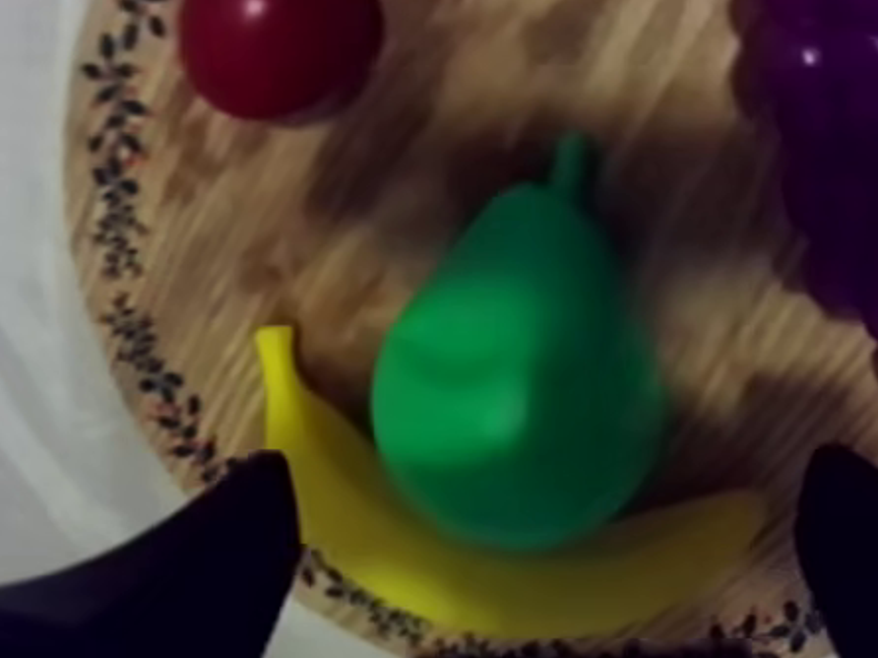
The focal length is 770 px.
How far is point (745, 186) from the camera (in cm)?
19.1
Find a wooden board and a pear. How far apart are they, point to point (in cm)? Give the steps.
Wooden board: pixel (249, 223), depth: about 22.3 cm
Pear: pixel (514, 391), depth: about 15.6 cm
Offset across the image: about 9.5 cm
Depth offset = 22.3 - 15.6 = 6.7 cm
Total distance = sqrt(offset across the image^2 + depth offset^2) = sqrt(9.5^2 + 6.7^2) = 11.6 cm
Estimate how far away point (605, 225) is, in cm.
20.2
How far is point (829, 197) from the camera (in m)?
0.148
